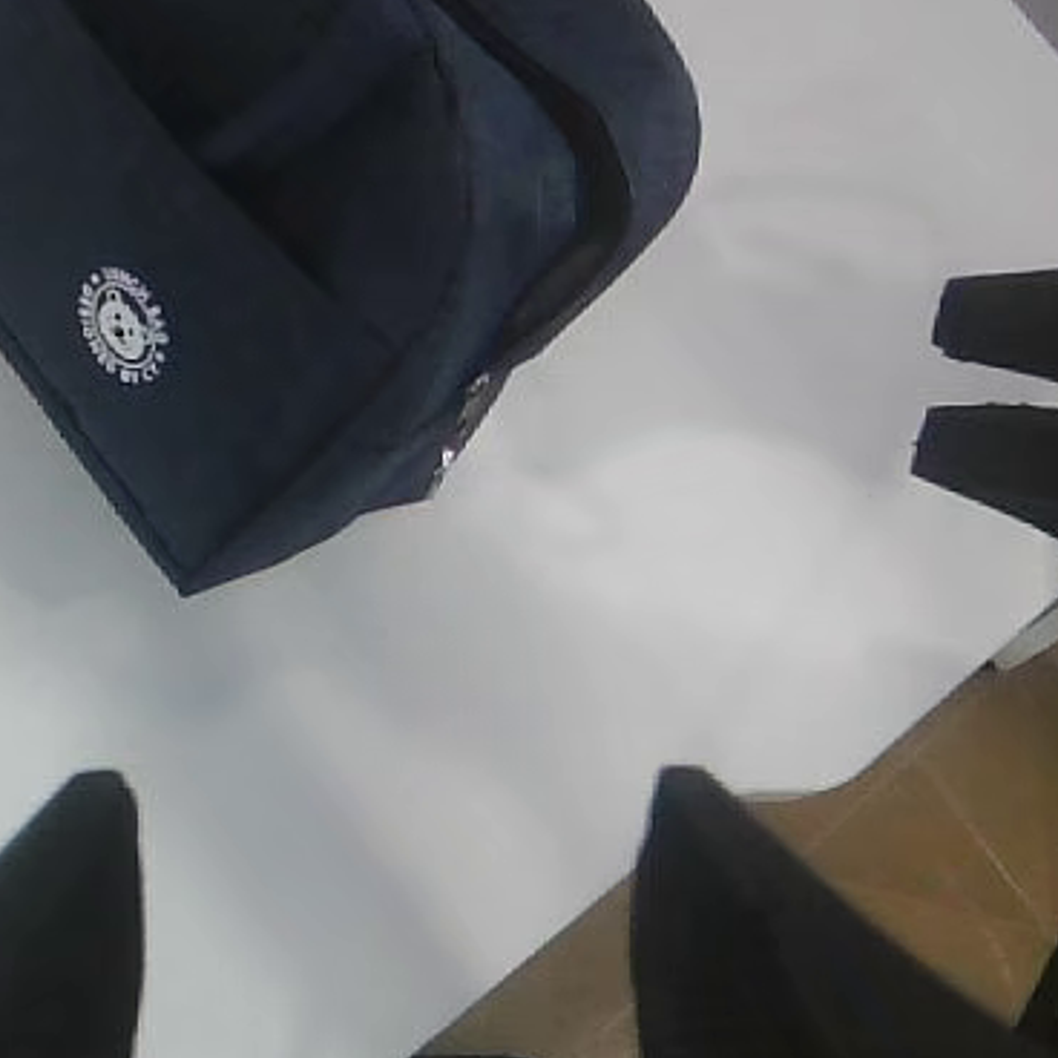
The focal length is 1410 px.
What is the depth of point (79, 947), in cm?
9.5
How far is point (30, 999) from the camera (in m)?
0.085
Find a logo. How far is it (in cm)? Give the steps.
Pixel: (122, 332)
Edges: (101, 269), (146, 383)
Apparent size = sqrt((146 - 101)^2 + (383 - 269)^2) = 123 px
Physical size ≈ 3.8 cm
Distance = focal length * physical size / apparent size = 1410 * 3.8 / 123 = 43.6 cm
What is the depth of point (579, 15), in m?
0.418
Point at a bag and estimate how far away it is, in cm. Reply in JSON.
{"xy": [254, 173], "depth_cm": 39.4}
